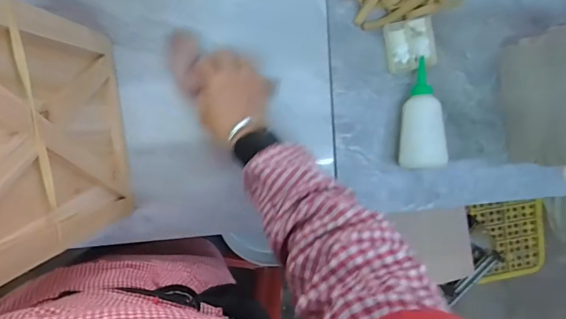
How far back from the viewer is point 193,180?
587 mm

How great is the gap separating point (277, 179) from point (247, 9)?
0.301 m

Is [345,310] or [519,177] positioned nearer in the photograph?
[345,310]

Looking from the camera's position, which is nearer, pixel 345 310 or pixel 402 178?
pixel 345 310

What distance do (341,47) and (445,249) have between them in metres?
0.449

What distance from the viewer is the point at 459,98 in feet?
1.935

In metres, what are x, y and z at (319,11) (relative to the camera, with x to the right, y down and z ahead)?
(0.053, -0.214, 0.555)

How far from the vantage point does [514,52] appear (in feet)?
1.808

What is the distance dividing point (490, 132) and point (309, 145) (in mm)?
280

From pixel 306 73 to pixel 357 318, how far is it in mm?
399

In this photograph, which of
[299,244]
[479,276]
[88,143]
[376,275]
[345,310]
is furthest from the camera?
[479,276]

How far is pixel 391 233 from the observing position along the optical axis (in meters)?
0.327

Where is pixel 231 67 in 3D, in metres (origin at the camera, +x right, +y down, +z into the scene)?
(-0.066, -0.118, 0.490)

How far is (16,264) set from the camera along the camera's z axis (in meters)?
0.276

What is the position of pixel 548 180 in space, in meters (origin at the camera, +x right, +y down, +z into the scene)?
(0.419, 0.033, 0.612)

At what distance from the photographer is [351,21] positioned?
55.5 cm

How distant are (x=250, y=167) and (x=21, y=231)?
20.4cm

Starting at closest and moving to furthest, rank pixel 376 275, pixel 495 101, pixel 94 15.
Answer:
pixel 376 275
pixel 94 15
pixel 495 101

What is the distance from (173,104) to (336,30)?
0.260 m

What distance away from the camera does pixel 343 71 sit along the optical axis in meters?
0.560

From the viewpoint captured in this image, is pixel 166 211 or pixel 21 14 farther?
pixel 166 211

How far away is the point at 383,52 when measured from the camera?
563mm

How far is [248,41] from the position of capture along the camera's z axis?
577mm
